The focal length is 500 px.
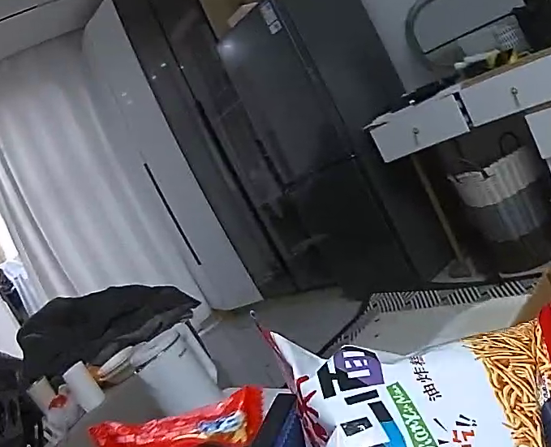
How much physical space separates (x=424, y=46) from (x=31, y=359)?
7.650 ft

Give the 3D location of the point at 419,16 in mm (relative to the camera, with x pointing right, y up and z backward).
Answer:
(624, 1002, -2160)

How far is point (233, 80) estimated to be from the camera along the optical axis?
2.567 m

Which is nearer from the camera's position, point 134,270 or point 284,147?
point 284,147

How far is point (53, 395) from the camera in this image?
4.838 feet

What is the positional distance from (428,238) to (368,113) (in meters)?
0.649

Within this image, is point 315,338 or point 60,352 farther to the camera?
point 315,338

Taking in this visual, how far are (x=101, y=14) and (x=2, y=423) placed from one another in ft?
12.464

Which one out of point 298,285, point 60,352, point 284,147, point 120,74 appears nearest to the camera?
point 60,352

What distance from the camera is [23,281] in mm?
3433

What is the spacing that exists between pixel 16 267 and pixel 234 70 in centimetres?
224.8

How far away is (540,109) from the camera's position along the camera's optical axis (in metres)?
1.476

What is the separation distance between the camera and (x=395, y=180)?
217.2 cm

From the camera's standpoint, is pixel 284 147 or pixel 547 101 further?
pixel 284 147

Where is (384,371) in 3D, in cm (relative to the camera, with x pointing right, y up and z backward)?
(2.6, -3.6, -11.6)

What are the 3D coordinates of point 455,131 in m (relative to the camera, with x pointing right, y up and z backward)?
(0.636, 0.344, -1.700)

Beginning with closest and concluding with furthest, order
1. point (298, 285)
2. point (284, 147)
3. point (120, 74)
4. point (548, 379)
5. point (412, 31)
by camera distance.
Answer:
point (548, 379) < point (412, 31) < point (284, 147) < point (298, 285) < point (120, 74)

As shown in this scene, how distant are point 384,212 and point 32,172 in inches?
109.10

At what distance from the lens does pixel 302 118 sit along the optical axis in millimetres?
2320

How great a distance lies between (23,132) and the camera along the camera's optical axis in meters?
3.519

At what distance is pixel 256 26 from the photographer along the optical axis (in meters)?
2.269

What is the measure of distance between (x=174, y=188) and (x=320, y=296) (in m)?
1.399

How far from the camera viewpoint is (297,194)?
8.437 feet
